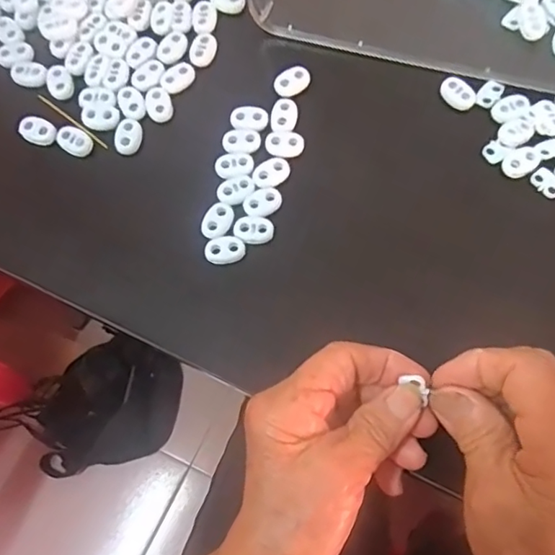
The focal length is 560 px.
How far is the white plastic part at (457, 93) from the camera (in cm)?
33.4
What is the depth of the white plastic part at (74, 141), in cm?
33.1
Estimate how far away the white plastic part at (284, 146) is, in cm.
32.8
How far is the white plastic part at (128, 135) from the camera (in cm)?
33.5
